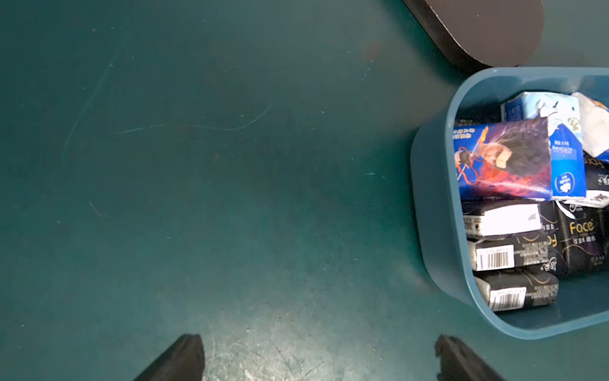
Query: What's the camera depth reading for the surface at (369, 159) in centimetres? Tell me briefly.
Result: About 22.2 cm from the camera.
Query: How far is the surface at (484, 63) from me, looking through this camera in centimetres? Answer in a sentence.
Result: The camera is 22.9 cm from the surface at (484, 63).
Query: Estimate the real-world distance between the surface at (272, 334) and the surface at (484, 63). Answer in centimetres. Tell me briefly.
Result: Close to 26.1 cm.
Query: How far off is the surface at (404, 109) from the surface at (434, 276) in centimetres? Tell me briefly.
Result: Straight line: 12.6 cm.
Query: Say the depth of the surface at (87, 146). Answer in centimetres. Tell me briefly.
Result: About 19.2 cm.
